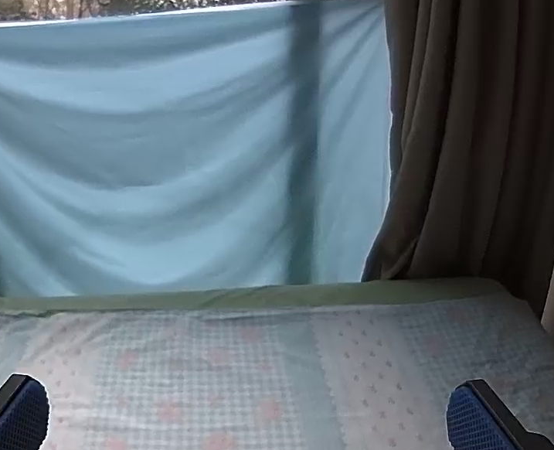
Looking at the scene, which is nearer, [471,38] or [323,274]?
[471,38]

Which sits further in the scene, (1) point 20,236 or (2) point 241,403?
(1) point 20,236

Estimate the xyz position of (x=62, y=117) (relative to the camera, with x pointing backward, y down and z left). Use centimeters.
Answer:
(-106.3, -27.0, 52.3)

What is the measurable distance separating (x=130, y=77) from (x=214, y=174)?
0.317m

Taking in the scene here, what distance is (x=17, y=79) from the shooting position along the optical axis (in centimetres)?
100.7

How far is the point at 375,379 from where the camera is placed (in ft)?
2.725

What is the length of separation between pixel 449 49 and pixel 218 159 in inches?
23.72

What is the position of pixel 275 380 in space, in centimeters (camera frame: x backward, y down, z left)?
(-82.9, 28.1, 0.1)

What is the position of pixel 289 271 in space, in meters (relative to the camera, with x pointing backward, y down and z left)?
(-1.323, 0.127, -0.035)

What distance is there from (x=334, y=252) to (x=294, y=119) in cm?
39.6

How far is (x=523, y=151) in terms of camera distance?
3.317ft

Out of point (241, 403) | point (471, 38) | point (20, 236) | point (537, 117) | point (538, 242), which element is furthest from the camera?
point (20, 236)

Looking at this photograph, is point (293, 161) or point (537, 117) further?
point (293, 161)

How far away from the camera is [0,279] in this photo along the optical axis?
1.235m

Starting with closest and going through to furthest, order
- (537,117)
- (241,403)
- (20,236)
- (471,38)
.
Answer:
(241,403), (471,38), (537,117), (20,236)

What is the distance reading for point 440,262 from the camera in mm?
1120

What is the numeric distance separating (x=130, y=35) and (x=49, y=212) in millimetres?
508

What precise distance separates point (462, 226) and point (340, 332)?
412 mm

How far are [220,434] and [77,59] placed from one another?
2.891 ft

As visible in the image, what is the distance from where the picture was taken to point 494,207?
1059mm

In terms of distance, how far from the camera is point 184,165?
115.2cm

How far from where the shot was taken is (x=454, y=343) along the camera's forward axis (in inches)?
35.64

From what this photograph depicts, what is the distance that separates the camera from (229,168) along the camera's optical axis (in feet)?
3.846
